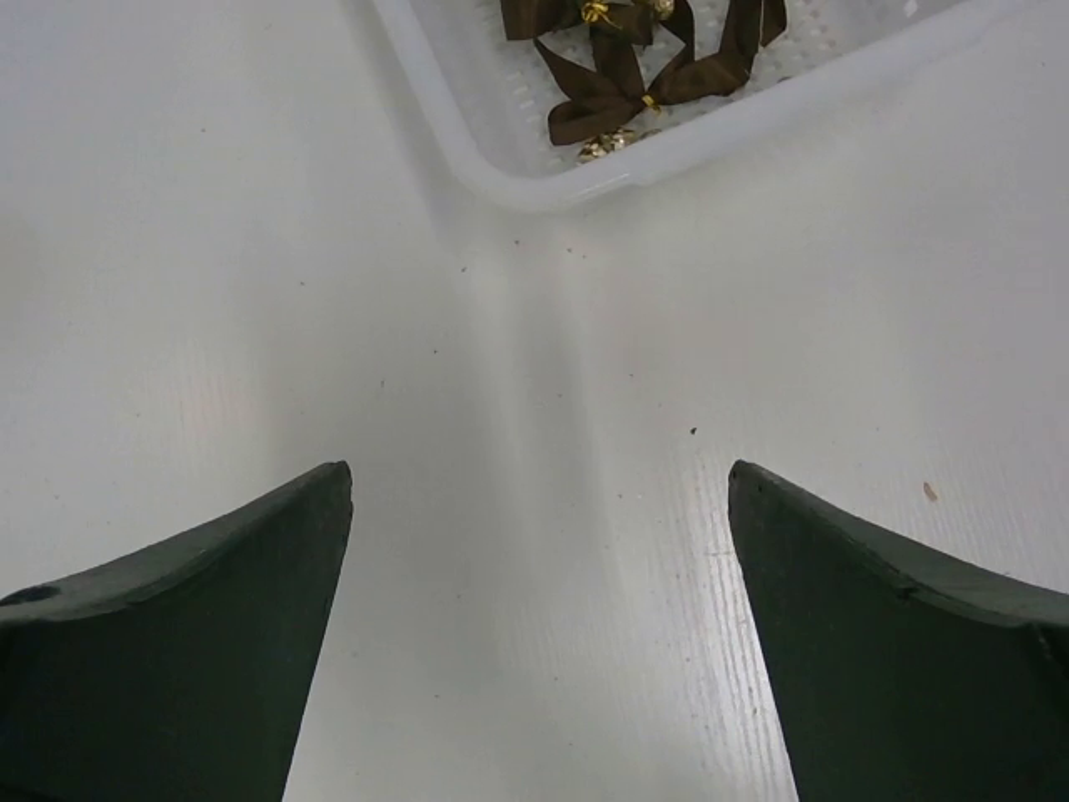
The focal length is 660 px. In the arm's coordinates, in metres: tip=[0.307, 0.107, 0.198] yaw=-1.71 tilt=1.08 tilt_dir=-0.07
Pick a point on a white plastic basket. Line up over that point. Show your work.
White plastic basket: at (488, 92)
Spot straight below the gripper: (585, 508)
Gap right in the picture ≈ -0.048 m
Gap up in the picture ≈ 0.226 m
Picture right, in the arm's axes = (cos(yaw), sin(yaw)) = (cos(-1.71), sin(-1.71)) = (-0.139, -0.990)
Picture up, in the arm's axes = (-sin(yaw), cos(yaw)) = (0.990, -0.139)
Move = gap right × picture right + gap up × picture up = -0.048 × (-0.139, -0.990) + 0.226 × (0.990, -0.139) = (0.230, 0.016) m
Goal = tip + move = (0.307, 0.107) + (0.230, 0.016) = (0.537, 0.123) m
Distance to move = √(0.230² + 0.016²) = 0.231 m
Lined up to begin with (within 0.02 m)? 0.231 ≥ 0.02, so no
